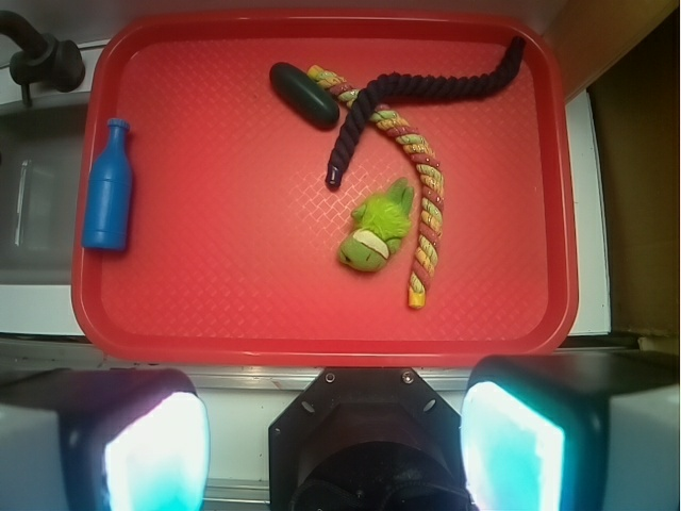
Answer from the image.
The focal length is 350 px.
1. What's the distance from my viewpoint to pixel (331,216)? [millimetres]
291 millimetres
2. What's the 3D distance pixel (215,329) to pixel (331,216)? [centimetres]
13.2 centimetres
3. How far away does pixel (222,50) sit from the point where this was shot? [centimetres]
30.6 centimetres
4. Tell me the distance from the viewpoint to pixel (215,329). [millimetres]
285 millimetres
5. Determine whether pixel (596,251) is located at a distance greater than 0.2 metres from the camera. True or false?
true
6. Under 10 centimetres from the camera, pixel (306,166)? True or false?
false
